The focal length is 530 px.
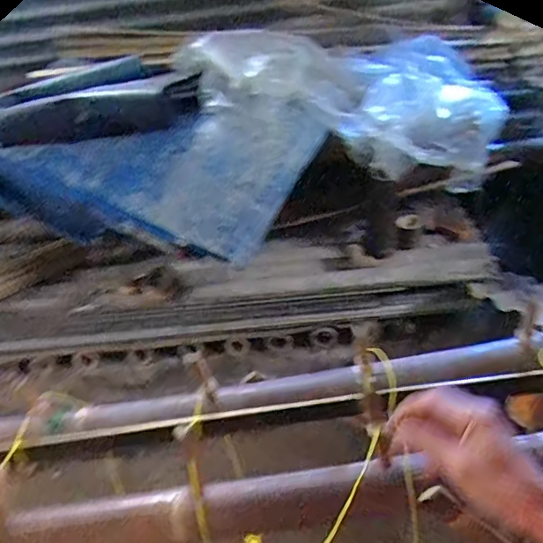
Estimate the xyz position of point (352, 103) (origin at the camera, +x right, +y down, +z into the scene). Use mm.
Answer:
(175, -364, 1142)

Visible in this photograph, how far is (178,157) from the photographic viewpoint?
3.936 feet

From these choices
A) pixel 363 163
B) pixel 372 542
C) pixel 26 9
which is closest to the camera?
pixel 372 542

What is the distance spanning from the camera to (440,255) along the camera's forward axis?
1503mm

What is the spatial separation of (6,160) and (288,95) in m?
0.685

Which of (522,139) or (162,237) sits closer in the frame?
(162,237)

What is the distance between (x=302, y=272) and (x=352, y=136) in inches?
17.32

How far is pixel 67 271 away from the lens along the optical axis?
1.522 m

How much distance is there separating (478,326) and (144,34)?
3.963ft

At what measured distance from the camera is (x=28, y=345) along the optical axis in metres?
1.605

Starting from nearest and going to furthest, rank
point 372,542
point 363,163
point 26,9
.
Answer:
point 372,542 < point 363,163 < point 26,9

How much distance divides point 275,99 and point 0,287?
98.7cm

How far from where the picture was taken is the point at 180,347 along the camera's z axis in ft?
5.153

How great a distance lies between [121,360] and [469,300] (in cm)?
102.5

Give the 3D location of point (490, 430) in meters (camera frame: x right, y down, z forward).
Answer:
(0.157, 0.114, 0.377)

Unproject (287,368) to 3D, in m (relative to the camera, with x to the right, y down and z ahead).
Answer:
(0.050, 0.297, 1.620)

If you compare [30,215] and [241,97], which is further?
[30,215]

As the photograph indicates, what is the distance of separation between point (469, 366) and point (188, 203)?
775 mm

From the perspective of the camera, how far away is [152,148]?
3.881ft

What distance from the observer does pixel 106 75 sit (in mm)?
1412

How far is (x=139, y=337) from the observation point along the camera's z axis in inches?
62.12

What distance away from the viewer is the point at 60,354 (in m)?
1.600
